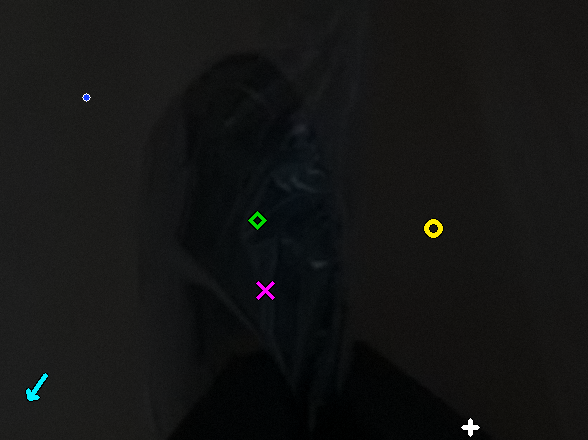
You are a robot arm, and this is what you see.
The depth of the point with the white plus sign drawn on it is 84 mm.
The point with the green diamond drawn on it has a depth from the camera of 114 mm.
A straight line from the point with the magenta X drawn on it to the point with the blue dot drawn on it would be 180 mm long.
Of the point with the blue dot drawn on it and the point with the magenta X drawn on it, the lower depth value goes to the point with the magenta X drawn on it.
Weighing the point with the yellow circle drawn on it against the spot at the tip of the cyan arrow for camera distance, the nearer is the point with the yellow circle drawn on it.
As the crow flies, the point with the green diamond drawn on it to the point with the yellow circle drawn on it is 76 mm.
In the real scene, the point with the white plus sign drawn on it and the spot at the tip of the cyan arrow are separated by 185 mm, point to point.
